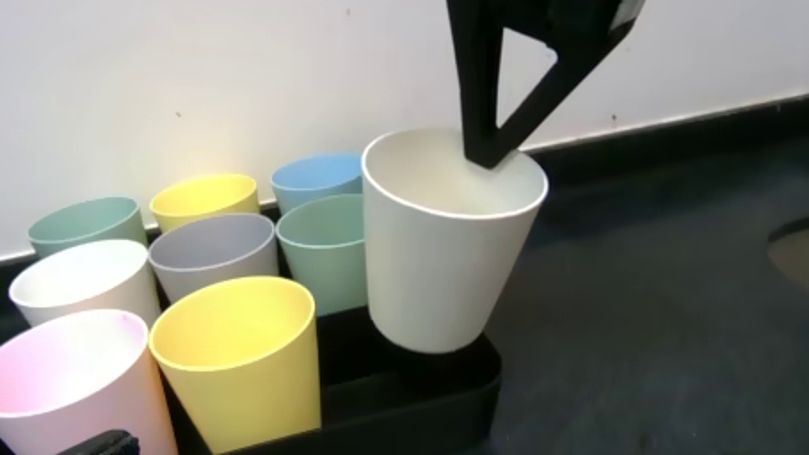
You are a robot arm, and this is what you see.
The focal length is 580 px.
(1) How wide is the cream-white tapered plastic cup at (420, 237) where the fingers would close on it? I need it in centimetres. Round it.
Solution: Close to 6cm.
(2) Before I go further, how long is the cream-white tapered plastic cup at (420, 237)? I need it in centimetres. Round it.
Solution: Best guess, 10cm.
